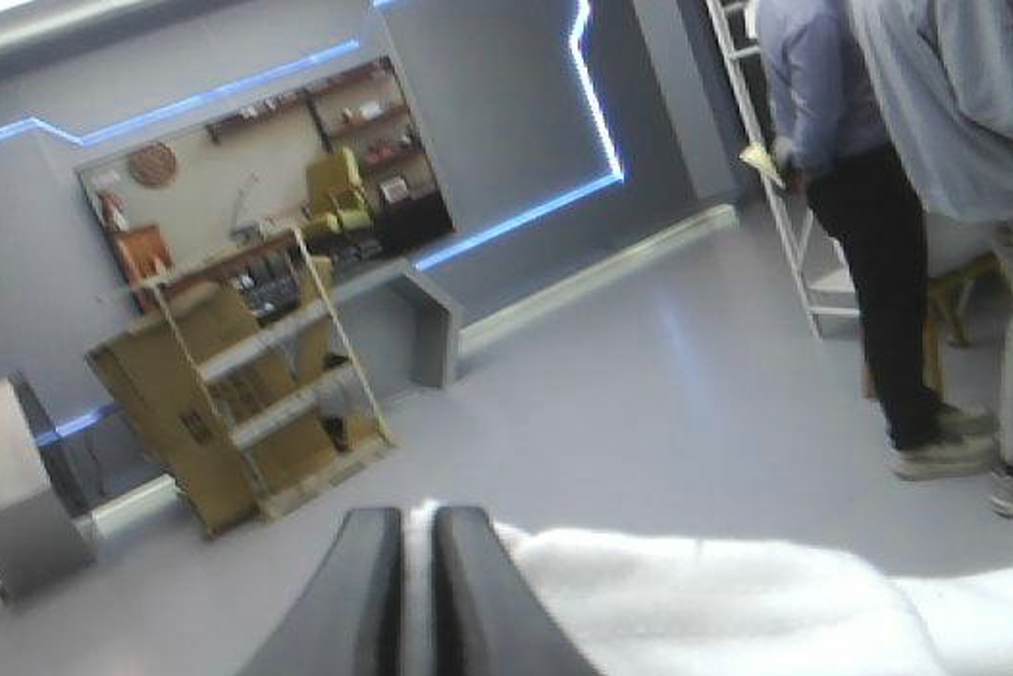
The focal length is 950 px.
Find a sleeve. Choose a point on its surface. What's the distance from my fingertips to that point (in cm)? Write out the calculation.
Where the fingertips would meet: at (426, 572), depth ≈ 12.0 cm
Sleeve: at (817, 91), depth ≈ 210.3 cm
Ahead = object depth - fingertip depth = 210.3 - 12.0 = 198.3 cm
Right of the fingertips ≈ 88.1 cm
Down from the fingertips ≈ -53.8 cm
Distance = sqrt(ahead^2 + right^2 + down^2) = sqrt(198.3^2 + 88.1^2 + (-53.8)^2) = 223.6 cm
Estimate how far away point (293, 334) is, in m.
4.623
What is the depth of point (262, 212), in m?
5.553
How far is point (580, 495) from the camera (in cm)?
334.1
